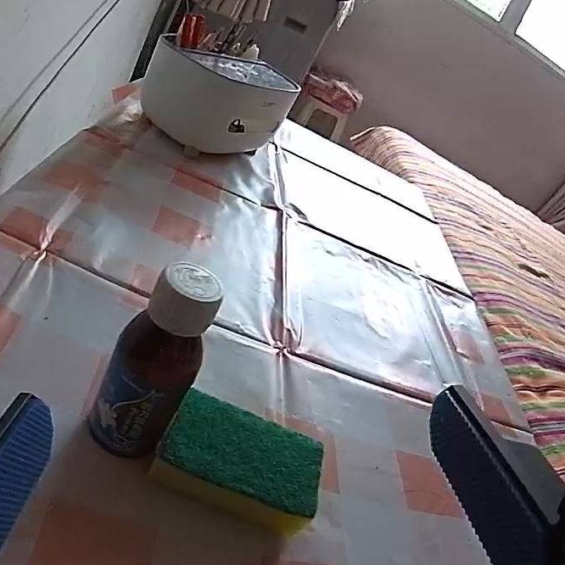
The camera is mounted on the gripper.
[request] If the picture loses rows of pixels from its bottom, does the green-and-yellow sponge @ (220, 454) outlast the dark bottle @ (158, 350)?
[reply] no
[request] If the photo were rotated 90 degrees clockwise, which would be further left: the dark bottle @ (158, 350) or the green-and-yellow sponge @ (220, 454)?
[reply] the green-and-yellow sponge
